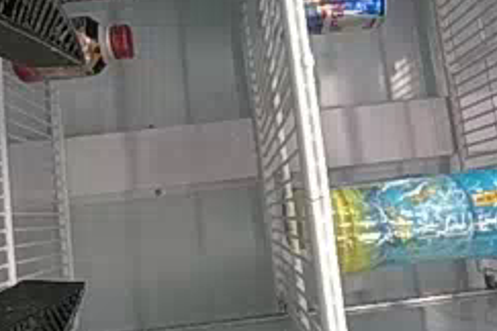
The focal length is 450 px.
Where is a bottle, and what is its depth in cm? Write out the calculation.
Location: (471, 215)
Edge pixels: (454, 175), (463, 258)
Size in the image = √((463 − 454)² + (258 − 175)²) = 83 px
Actual size ≈ 6.2 cm
Distance from the camera = focal length × actual size / size in the image = 450 × 6.2 / 83 = 33.6 cm
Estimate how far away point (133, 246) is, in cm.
62.6
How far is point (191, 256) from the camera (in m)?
0.63
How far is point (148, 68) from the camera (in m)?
0.65
